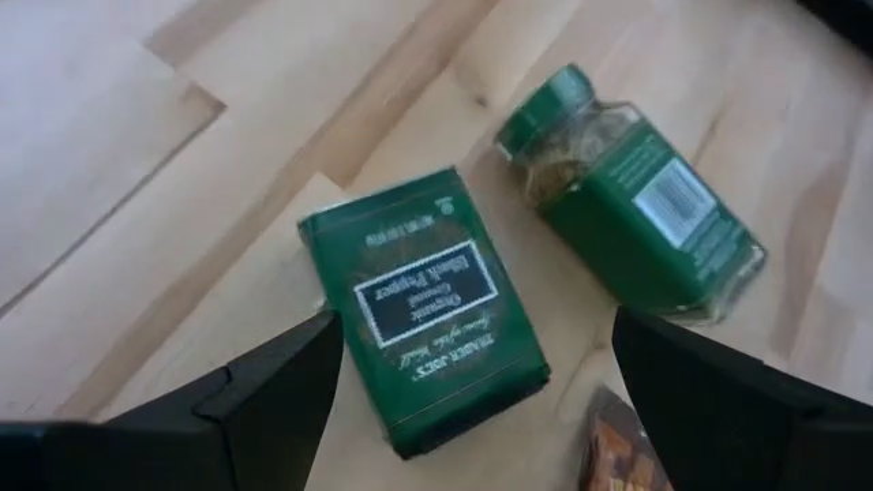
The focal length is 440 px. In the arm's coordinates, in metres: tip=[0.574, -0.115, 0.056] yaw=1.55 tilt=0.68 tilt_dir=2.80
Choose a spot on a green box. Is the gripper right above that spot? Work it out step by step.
Green box: at (430, 321)
Spot straight below the gripper: (447, 339)
Gap right in the picture ≈ -0.005 m
Gap up in the picture ≈ 0.006 m
Picture right, in the arm's axes = (cos(yaw), sin(yaw)) = (cos(1.55), sin(1.55)) = (0.021, 1.000)
Picture up, in the arm's axes = (-sin(yaw), cos(yaw)) = (-1.000, 0.021)
Move = gap right × picture right + gap up × picture up = -0.005 × (0.021, 1.000) + 0.006 × (-1.000, 0.021) = (-0.006, -0.005) m
New position = tip + move = (0.574, -0.115) + (-0.006, -0.005) = (0.568, -0.120) m
Length of the move = √((-0.006)² + (-0.005)²) = 0.008 m
Lined up (within 0.02 m)? 0.008 < 0.02, so yes
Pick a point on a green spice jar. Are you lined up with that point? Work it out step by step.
Green spice jar: at (633, 205)
Spot straight below the gripper: (447, 339)
Gap right in the picture ≈ 0.065 m
Gap up in the picture ≈ 0.046 m
Picture right, in the arm's axes = (cos(yaw), sin(yaw)) = (cos(1.55), sin(1.55)) = (0.021, 1.000)
Picture up, in the arm's axes = (-sin(yaw), cos(yaw)) = (-1.000, 0.021)
Move = gap right × picture right + gap up × picture up = 0.065 × (0.021, 1.000) + 0.046 × (-1.000, 0.021) = (-0.045, 0.066) m
New position = tip + move = (0.574, -0.115) + (-0.045, 0.066) = (0.529, -0.049) m
Length of the move = √((-0.045)² + 0.066²) = 0.080 m
Lined up (within 0.02 m)? 0.080 ≥ 0.02, so no
